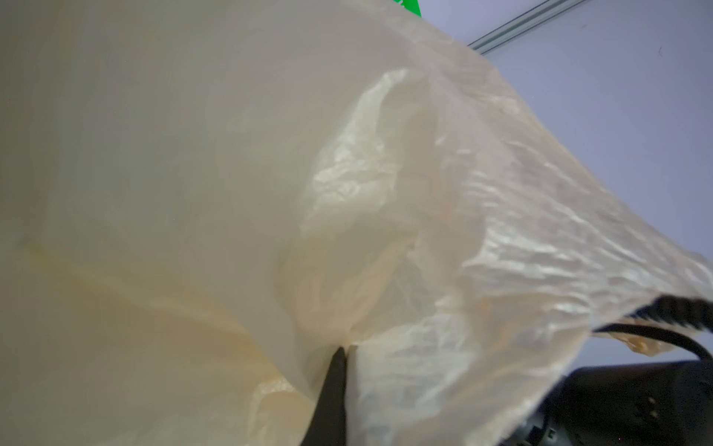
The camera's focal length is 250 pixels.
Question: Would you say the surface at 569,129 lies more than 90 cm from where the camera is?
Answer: No

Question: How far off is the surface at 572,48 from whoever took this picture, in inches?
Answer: Approx. 21.8 in

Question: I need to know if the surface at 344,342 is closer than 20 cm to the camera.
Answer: Yes

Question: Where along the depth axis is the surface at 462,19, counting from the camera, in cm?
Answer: Approx. 57.1 cm

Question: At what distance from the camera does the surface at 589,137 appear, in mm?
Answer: Approx. 550 mm

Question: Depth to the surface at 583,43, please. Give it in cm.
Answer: Approx. 54.0 cm

